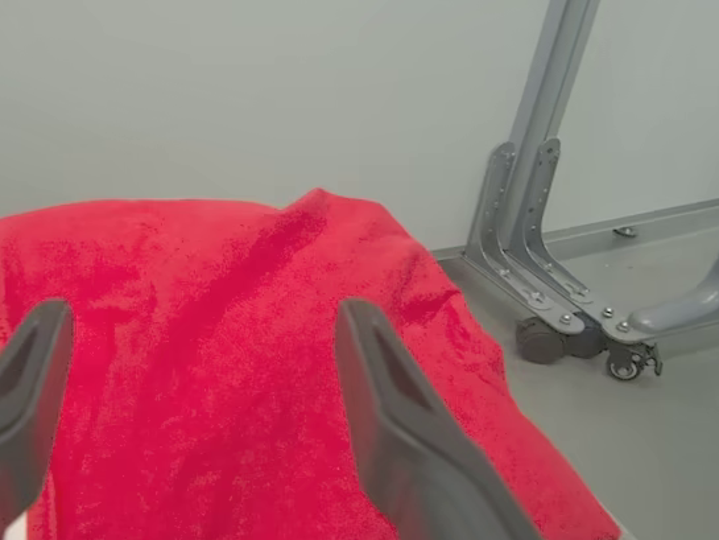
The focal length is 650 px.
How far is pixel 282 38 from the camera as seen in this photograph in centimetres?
70.4

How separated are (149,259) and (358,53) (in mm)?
607

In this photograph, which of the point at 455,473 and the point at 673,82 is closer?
the point at 455,473

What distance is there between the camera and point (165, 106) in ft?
2.216

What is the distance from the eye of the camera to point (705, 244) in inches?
49.32

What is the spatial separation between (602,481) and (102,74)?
673 millimetres

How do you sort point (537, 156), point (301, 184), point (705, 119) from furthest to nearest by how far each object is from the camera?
point (705, 119) > point (537, 156) > point (301, 184)

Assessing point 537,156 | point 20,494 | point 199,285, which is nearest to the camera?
point 20,494

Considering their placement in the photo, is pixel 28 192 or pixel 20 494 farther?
pixel 28 192

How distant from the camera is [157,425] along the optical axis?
0.543 ft

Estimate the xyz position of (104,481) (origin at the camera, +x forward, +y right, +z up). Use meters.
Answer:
(0.152, -0.062, -0.053)

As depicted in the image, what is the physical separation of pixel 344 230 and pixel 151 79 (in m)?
0.486

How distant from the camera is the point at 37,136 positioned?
2.032 feet

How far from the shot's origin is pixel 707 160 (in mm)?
1169

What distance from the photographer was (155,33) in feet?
2.066

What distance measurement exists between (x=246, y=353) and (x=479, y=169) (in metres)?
0.808

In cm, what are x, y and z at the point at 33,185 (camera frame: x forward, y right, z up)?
(64.2, -34.7, 9.2)

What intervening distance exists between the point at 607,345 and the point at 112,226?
2.630 ft

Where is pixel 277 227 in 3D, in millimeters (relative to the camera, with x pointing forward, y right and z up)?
(234, -30, 15)

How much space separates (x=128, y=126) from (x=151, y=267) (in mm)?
515

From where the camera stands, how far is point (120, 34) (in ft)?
2.007

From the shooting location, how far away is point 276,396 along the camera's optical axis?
0.602ft

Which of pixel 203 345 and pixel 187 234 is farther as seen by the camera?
pixel 187 234
